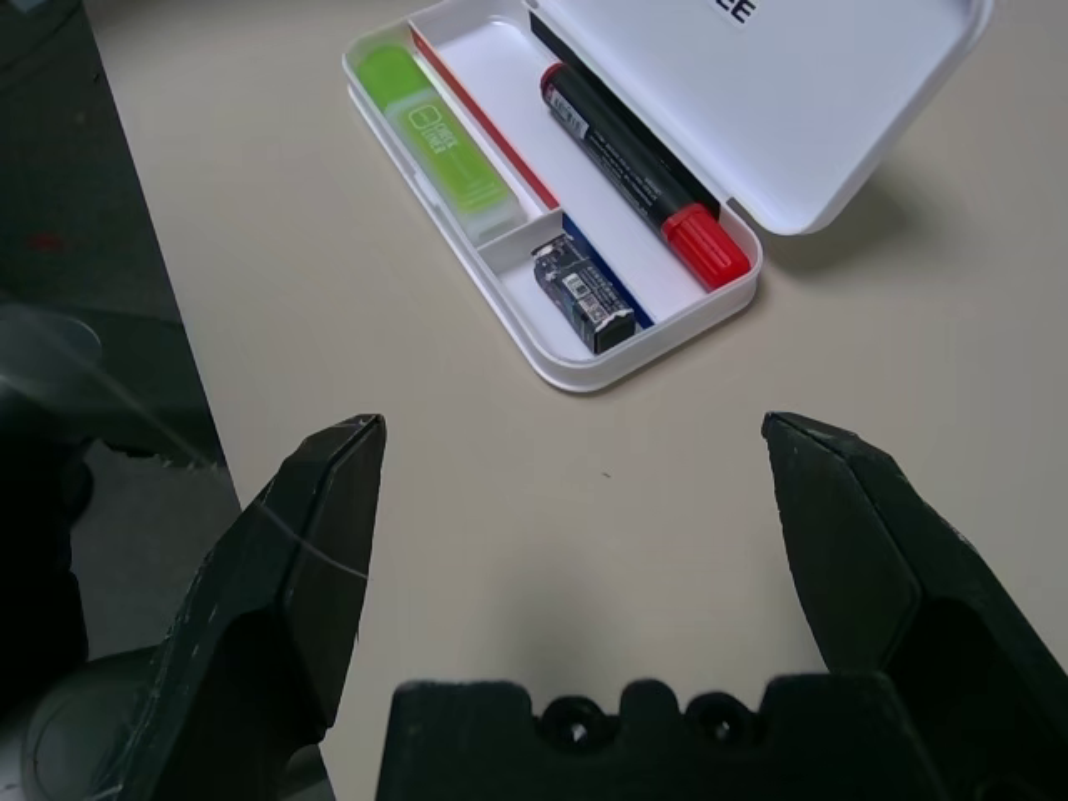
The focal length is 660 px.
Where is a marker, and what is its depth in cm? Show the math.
Position in the image: (673, 212)
Edges: (622, 193), (658, 161)
Apparent size = sqrt((658 - 622)^2 + (193 - 161)^2) = 48 px
Actual size ≈ 1.6 cm
Distance from the camera = focal length * actual size / apparent size = 660 * 1.6 / 48 = 22.0 cm
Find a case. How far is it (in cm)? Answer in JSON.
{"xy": [780, 99], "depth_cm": 20.5}
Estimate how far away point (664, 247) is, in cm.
23.2
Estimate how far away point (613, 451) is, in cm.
20.4
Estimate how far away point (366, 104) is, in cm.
26.6
